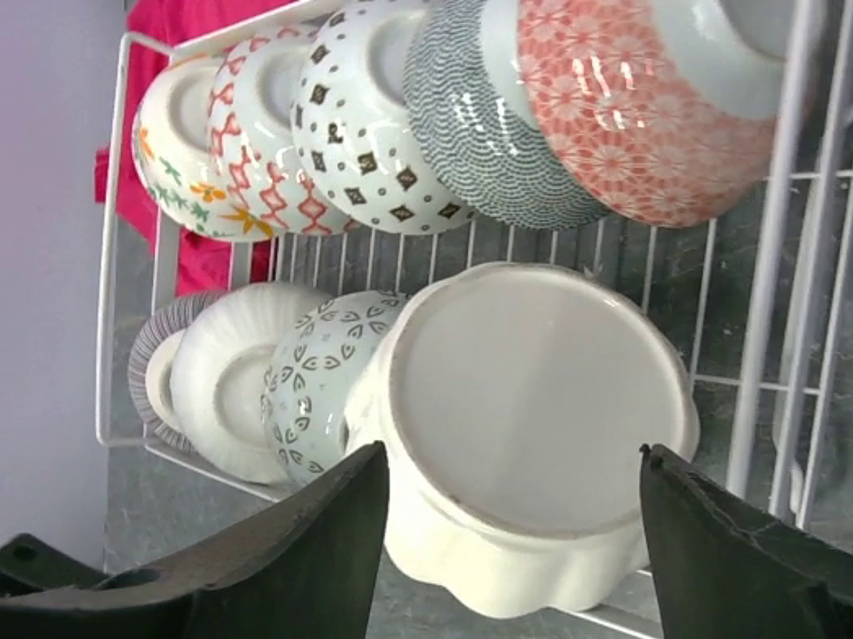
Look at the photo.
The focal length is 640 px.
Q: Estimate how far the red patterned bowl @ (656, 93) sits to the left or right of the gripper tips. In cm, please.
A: right: 4.4 cm
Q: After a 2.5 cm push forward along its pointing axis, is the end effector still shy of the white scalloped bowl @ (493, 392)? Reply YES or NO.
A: YES
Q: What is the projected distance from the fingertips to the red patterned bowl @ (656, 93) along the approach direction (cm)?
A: 11.2 cm
